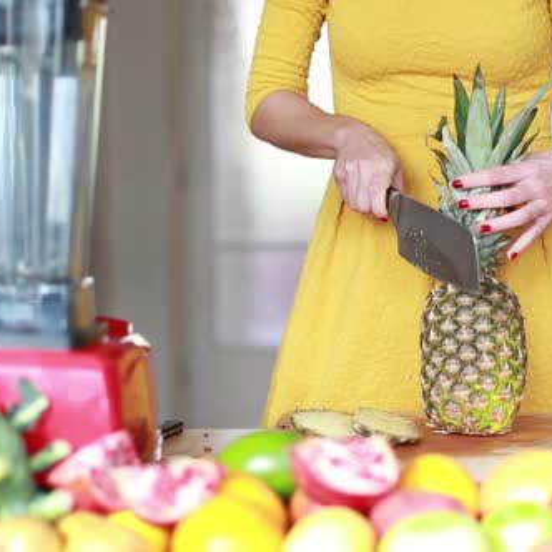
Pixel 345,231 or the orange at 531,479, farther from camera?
pixel 345,231

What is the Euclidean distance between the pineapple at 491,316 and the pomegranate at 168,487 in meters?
0.54

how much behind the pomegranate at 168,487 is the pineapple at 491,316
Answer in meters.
0.47

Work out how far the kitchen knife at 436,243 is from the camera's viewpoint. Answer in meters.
1.92

